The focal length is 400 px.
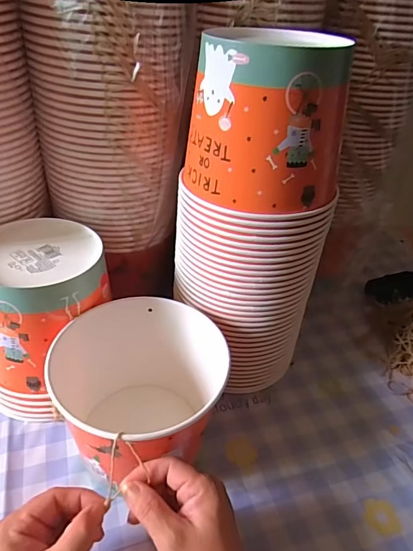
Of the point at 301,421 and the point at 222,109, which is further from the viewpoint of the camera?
the point at 301,421

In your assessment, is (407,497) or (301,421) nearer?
(407,497)

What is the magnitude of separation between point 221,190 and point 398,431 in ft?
1.20

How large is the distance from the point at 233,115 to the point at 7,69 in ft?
0.77

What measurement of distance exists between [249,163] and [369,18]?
27.1cm

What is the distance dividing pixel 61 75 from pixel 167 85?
0.337ft

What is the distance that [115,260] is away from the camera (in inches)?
20.33

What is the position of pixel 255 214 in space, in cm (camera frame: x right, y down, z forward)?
(4.5, -5.6, 36.9)

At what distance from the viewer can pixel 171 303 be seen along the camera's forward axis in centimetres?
44.4

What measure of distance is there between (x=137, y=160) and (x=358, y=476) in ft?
1.38

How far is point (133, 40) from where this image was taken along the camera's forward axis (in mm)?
380

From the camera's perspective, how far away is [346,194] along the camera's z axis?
583mm

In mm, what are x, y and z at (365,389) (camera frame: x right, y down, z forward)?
(211, 150, 536)

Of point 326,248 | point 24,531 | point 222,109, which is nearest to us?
point 24,531

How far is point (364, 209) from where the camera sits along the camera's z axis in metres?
0.60

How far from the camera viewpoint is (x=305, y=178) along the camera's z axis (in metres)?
0.36

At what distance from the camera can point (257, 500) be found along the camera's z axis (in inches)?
16.11

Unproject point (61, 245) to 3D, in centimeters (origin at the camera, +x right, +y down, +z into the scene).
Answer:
(-16.1, -3.3, 44.7)

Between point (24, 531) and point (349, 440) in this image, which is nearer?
point (24, 531)

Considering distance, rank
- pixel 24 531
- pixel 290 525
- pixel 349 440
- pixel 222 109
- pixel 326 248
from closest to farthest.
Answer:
1. pixel 24 531
2. pixel 222 109
3. pixel 290 525
4. pixel 349 440
5. pixel 326 248

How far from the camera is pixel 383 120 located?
0.53 m

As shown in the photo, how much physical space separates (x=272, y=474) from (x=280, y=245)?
0.24 metres

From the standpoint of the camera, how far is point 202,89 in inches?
13.88
